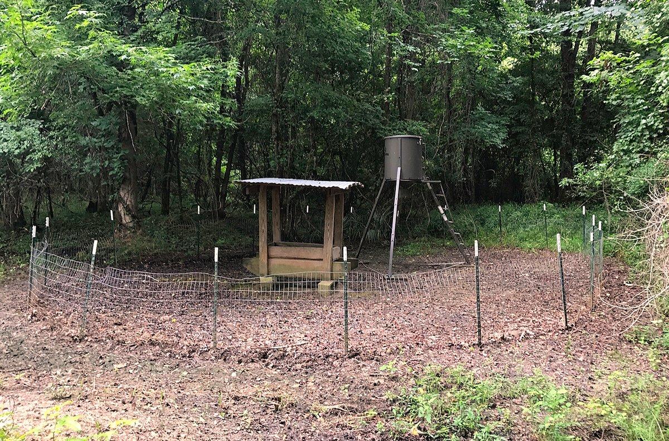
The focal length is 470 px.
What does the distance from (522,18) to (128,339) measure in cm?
1076

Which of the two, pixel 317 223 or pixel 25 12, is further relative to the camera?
pixel 317 223

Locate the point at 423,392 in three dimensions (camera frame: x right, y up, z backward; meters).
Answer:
(0.72, -1.39, -3.76)

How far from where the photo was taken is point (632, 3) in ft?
27.4

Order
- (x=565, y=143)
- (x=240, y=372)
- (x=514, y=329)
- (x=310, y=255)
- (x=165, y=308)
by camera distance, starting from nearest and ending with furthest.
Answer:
(x=240, y=372) → (x=514, y=329) → (x=165, y=308) → (x=310, y=255) → (x=565, y=143)

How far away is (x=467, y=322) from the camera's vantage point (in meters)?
5.68

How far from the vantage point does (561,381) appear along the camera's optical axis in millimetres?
3971

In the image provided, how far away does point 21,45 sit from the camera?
623cm

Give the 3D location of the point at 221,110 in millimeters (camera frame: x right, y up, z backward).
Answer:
(-2758, 2677, -11344)

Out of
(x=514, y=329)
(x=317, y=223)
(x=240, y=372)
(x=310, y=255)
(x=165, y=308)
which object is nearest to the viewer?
(x=240, y=372)

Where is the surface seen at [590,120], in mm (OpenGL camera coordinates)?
(7836, 3068, -14305)

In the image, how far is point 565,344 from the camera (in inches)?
190

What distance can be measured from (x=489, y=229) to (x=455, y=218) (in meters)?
0.99

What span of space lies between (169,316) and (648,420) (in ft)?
16.7

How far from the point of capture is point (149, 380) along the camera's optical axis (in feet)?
13.4

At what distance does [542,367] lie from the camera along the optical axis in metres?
4.27

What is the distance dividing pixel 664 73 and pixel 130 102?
28.1 feet

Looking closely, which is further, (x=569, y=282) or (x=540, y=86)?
(x=540, y=86)

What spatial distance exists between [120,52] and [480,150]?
38.0 feet

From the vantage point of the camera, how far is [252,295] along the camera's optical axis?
24.1 feet

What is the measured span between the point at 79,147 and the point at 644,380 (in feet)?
30.8

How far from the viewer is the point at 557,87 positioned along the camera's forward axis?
1428cm
